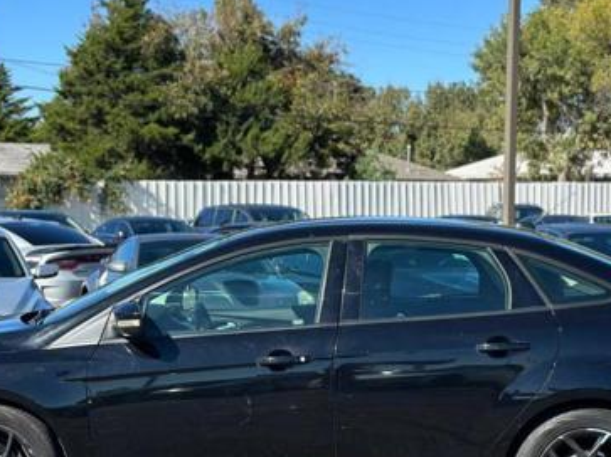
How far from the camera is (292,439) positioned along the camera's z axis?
204 inches

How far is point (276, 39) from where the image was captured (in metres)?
52.5

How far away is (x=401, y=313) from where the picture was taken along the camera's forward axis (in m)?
5.32

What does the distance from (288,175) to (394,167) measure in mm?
8524

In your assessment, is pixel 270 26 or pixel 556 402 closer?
pixel 556 402

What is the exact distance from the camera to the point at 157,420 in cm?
517

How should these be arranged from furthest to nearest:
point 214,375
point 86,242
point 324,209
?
point 324,209, point 86,242, point 214,375

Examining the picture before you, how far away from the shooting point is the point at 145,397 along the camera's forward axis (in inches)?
203

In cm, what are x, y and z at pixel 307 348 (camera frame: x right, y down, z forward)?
(1, 57, 520)

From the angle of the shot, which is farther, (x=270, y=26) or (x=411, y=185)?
(x=270, y=26)

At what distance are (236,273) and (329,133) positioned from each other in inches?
1716

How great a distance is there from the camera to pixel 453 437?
5206mm

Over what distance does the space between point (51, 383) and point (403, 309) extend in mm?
1717

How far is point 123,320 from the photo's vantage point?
5.16 metres

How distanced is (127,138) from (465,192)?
14449 millimetres

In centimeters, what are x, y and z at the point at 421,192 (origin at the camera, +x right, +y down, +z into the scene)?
(390, -121, 3724)

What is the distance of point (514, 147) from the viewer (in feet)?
56.6

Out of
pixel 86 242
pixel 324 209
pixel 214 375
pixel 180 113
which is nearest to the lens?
pixel 214 375

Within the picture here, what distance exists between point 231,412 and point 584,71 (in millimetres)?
43828

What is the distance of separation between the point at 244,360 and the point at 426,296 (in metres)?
0.95

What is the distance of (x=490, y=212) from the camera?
36029 millimetres

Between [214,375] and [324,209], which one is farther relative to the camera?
[324,209]

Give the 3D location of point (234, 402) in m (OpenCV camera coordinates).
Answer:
(-0.33, 0.82, 5.15)
